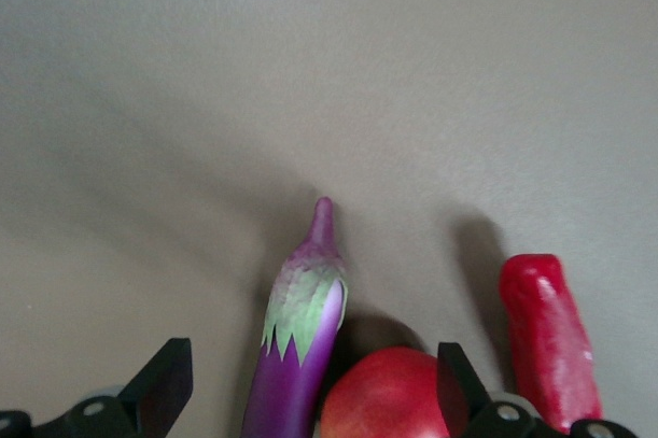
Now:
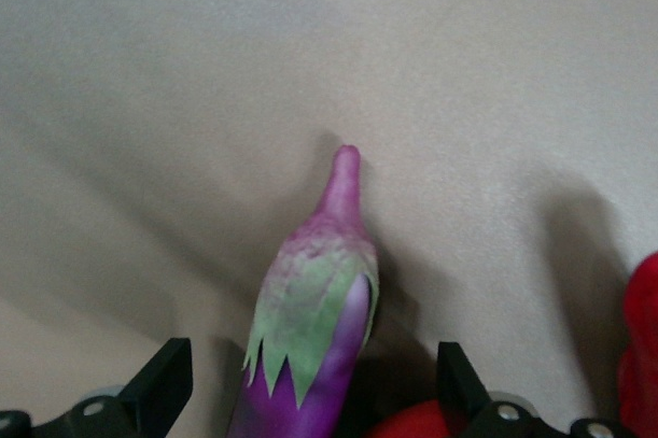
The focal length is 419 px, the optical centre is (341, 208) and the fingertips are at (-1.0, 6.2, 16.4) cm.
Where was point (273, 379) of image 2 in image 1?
[283, 350]
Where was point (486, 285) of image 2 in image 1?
[420, 281]
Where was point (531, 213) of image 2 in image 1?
[446, 233]
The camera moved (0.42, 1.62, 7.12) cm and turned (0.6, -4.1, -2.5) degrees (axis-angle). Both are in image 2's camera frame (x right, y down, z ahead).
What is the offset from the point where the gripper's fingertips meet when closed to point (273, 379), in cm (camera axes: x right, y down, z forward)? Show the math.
Match in image 1: (283, 350)
Lens distortion: small
Without the rotation = (283, 350) rotated by (-0.6, 4.1, 2.5) degrees = (307, 352)
Shift in x = 307 - 273 = 34 px
Pixels from centre = 307 - 341 = -34 px
Depth = (focal length · move right - pixels from centre · move ahead) / shift = (419 · 0.42 - (-34) · 7.12) / 34 = (175.98 - (-242.08)) / 34 = 418.06 / 34 = 12.3 cm
Right of the camera = (x - centre x) · depth / focal length = (273 - 341) · 12.3 / 419 = -2.0 cm
Down from the camera = (y - centre y) · depth / focal length = (379 - 208) · 12.3 / 419 = 5.0 cm
Offset = (right, down, depth) - fingertips = (-2.0, 5.0, 12.3) - (-1.0, 6.2, 16.4) = (-1.0, -1.2, -4.1) cm
Between the fingers? maybe
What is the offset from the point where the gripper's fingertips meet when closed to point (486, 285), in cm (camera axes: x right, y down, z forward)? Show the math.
Match in image 1: (420, 281)
Lens distortion: small
Without the rotation = (420, 281) rotated by (-0.6, 4.1, 2.5) degrees = (448, 291)
Shift in x = 448 - 486 = -38 px
Pixels from centre = 448 - 341 = 107 px
Depth = (focal length · move right - pixels from centre · move ahead) / shift = (419 · 0.42 - 107 · 7.12) / (-38) = (175.98 - 761.84) / (-38) = -585.86 / (-38) = 15.4 cm
Right of the camera = (x - centre x) · depth / focal length = (486 - 341) · 15.4 / 419 = 5.3 cm
Down from the camera = (y - centre y) · depth / focal length = (285 - 208) · 15.4 / 419 = 2.8 cm
Offset = (right, down, depth) - fingertips = (5.3, 2.8, 15.4) - (-1.0, 6.2, 16.4) = (6.3, -3.4, -1.0) cm
Between the fingers? no
